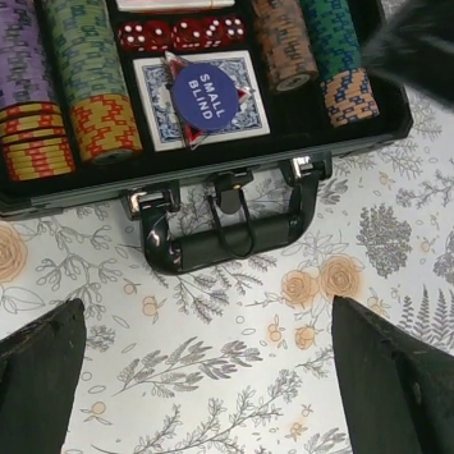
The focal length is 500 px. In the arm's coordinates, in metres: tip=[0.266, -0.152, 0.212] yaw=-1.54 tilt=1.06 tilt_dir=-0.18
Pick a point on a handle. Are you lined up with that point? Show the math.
Handle: pixel (187, 253)
Spot straight below the gripper: (99, 322)
Offset right in the image ≈ 0.054 m
Offset up in the image ≈ 0.046 m
Image right, in the arm's axes = (cos(yaw), sin(yaw)) = (cos(-1.54), sin(-1.54)) = (0.031, -1.000)
Image up, in the arm's axes = (-sin(yaw), cos(yaw)) = (1.000, 0.031)
Move = offset right · image right + offset up · image up = 0.054 · (0.031, -1.000) + 0.046 · (1.000, 0.031) = (0.048, -0.053) m
New position = tip + move = (0.266, -0.152) + (0.048, -0.053) = (0.314, -0.205) m
Length of the move = √(0.048² + (-0.053)²) = 0.072 m
Lined up (within 0.02 m)? 0.072 ≥ 0.02, so no
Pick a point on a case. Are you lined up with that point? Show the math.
Case: pixel (301, 143)
Spot straight below the gripper: (99, 322)
Offset right in the image ≈ 0.130 m
Offset up in the image ≈ 0.126 m
Image right, in the arm's axes = (cos(yaw), sin(yaw)) = (cos(-1.54), sin(-1.54)) = (0.031, -1.000)
Image up, in the arm's axes = (-sin(yaw), cos(yaw)) = (1.000, 0.031)
Move = offset right · image right + offset up · image up = 0.130 · (0.031, -1.000) + 0.126 · (1.000, 0.031) = (0.130, -0.126) m
New position = tip + move = (0.266, -0.152) + (0.130, -0.126) = (0.396, -0.278) m
Length of the move = √(0.130² + (-0.126)²) = 0.181 m
Lined up (within 0.02 m)? 0.181 ≥ 0.02, so no
